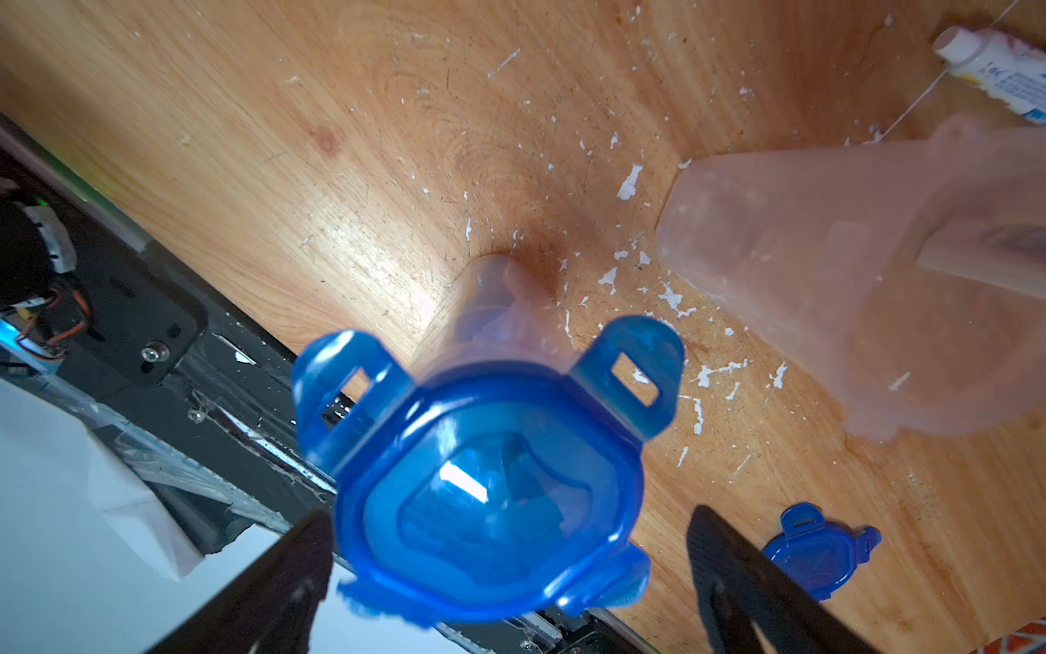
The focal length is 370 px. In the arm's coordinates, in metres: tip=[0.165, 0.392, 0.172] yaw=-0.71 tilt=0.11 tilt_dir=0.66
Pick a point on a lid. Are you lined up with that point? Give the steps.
Lid: at (487, 481)
Going straight down, the gripper lands at: (514, 515)
Offset right in the image ≈ -0.007 m
Offset up in the image ≈ 0.011 m
Image right, in the arm's axes = (cos(yaw), sin(yaw)) = (cos(-0.71), sin(-0.71)) = (0.758, -0.652)
Image up, in the arm's axes = (-sin(yaw), cos(yaw)) = (0.652, 0.758)
Move = offset right × image right + offset up × image up = -0.007 × (0.758, -0.652) + 0.011 × (0.652, 0.758) = (0.002, 0.013) m
Goal = tip + move = (0.165, 0.392) + (0.002, 0.013) = (0.167, 0.405) m
Distance to move = √(0.002² + 0.013²) = 0.013 m
Lined up (within 0.02 m)? 0.013 < 0.02, so yes
